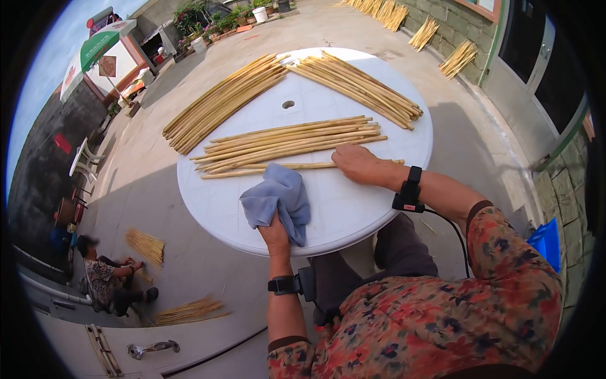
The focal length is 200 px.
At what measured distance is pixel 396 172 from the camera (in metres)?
0.337

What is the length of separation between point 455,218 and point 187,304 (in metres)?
1.589

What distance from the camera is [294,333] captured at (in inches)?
10.78

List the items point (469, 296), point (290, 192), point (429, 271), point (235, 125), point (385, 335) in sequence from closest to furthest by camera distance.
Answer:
point (469, 296) < point (385, 335) < point (290, 192) < point (429, 271) < point (235, 125)

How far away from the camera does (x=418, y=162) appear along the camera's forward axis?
0.422 m

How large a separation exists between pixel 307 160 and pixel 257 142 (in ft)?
0.501

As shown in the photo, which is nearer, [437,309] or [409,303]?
[437,309]

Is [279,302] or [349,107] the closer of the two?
[279,302]

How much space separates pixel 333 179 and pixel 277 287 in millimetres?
268

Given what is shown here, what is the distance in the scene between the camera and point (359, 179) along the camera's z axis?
38.4 centimetres

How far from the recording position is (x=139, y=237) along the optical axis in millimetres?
1371

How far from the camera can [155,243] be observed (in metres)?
1.305

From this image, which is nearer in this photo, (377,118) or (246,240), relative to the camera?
(246,240)

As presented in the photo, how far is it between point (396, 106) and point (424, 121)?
99 mm

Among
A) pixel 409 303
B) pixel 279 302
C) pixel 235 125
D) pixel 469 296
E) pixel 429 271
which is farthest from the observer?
pixel 235 125

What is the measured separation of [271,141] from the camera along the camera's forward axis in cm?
51.2

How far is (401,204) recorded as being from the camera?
0.364m

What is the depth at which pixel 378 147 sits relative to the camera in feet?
1.496

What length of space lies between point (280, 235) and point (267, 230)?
0.093 ft

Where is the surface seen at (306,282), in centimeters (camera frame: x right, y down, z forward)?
(0.5, 18.4, 34.7)

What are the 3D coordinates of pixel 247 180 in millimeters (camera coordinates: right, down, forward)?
(-145, -18, 491)

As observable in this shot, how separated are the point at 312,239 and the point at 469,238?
0.311 meters

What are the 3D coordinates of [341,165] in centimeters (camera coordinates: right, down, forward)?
(8.1, -4.8, 40.5)
